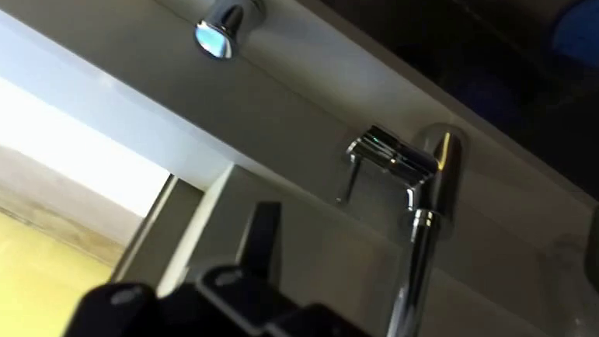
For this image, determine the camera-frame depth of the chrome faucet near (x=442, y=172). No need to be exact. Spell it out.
Fifty-four centimetres.
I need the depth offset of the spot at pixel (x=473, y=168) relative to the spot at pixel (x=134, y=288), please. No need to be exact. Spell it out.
Forty-nine centimetres.
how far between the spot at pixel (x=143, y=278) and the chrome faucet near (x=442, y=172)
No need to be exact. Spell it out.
Thirty centimetres.
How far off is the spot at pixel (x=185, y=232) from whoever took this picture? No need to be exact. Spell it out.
Fifty-eight centimetres.
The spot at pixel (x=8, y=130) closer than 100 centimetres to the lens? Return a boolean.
True
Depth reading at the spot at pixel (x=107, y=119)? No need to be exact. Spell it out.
Fifty-five centimetres.
